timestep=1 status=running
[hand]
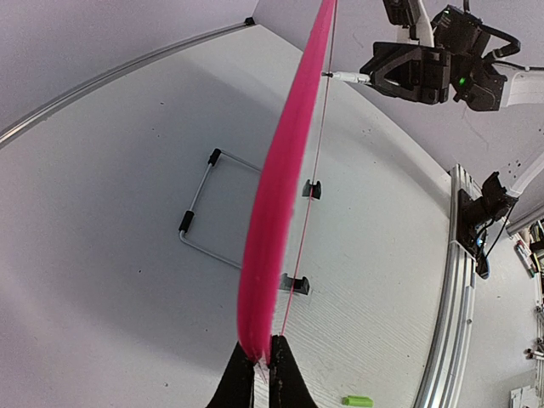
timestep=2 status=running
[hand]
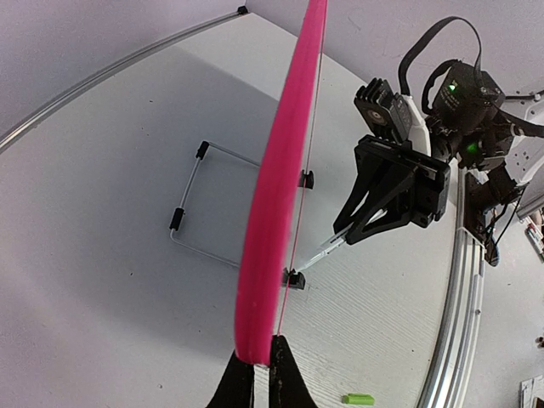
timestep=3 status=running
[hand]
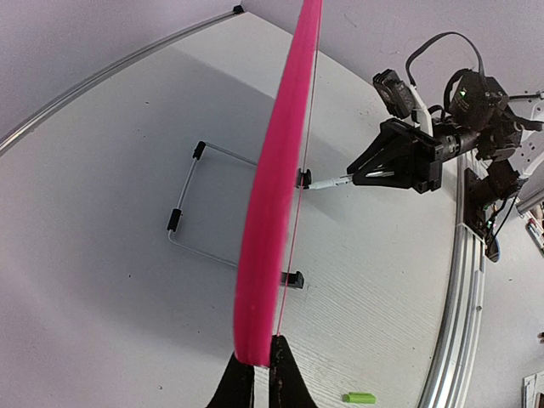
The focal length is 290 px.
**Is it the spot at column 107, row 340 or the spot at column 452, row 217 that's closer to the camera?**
The spot at column 107, row 340.

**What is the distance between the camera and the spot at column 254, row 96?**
The camera is 50.7 cm from the spot at column 254, row 96.

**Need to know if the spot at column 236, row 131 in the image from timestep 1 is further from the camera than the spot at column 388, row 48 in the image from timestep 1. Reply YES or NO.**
YES

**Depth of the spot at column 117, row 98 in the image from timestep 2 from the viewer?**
Somewhere near 41.1 cm.

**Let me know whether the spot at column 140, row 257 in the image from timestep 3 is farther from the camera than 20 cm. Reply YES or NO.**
YES

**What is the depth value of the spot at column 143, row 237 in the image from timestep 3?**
I'd estimate 32.3 cm.

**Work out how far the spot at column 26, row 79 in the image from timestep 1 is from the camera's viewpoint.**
The depth is 29.8 cm.

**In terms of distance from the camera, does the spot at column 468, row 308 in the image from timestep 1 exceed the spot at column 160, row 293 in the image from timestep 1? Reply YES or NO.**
YES

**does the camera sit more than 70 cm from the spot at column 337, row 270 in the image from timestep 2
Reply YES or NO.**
NO

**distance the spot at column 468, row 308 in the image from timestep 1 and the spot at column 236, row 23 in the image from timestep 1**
About 90.1 cm apart.

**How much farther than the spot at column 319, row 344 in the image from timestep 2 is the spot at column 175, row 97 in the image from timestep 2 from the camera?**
12.6 cm farther.

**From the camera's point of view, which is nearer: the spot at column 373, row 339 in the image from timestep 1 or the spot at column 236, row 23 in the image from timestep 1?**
The spot at column 373, row 339 in the image from timestep 1, it seems.

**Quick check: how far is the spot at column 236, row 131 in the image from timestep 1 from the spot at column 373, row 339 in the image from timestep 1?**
roughly 38.7 cm

